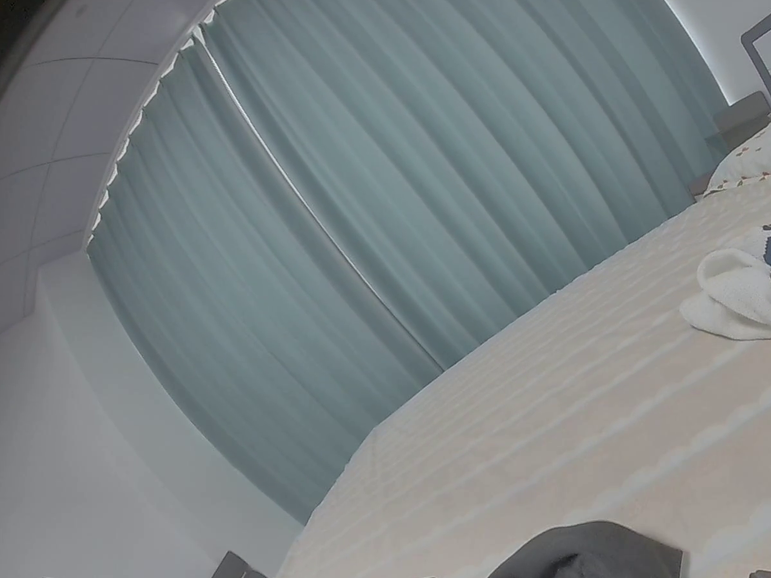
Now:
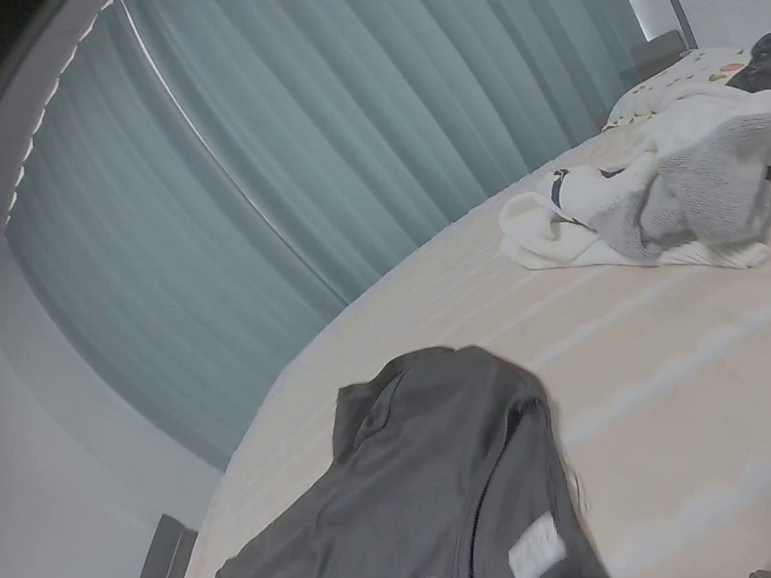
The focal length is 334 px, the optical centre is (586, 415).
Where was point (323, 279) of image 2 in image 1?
[420, 344]
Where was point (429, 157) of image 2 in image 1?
[528, 227]
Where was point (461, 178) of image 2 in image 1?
[560, 249]
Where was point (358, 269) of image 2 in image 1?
[457, 338]
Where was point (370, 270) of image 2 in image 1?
[470, 339]
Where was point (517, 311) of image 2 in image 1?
[751, 392]
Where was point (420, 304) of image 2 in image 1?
[563, 376]
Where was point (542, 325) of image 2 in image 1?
out of view
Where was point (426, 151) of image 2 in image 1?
[526, 221]
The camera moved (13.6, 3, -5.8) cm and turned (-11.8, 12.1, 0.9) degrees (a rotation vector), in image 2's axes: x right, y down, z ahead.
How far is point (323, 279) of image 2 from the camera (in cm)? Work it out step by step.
In image 1: (420, 344)
Lens distortion: too large to triangulate
Depth ≈ 118.5 cm
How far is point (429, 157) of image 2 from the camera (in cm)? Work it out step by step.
In image 1: (528, 227)
Lens distortion: too large to triangulate
Depth ≈ 103.7 cm
